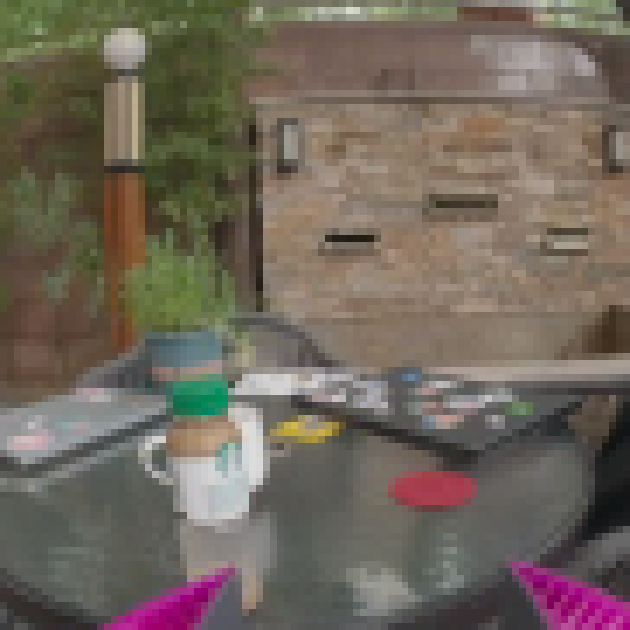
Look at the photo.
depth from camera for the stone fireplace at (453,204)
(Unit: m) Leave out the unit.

3.73

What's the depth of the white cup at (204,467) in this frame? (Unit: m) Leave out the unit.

0.39

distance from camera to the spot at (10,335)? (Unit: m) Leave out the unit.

3.62

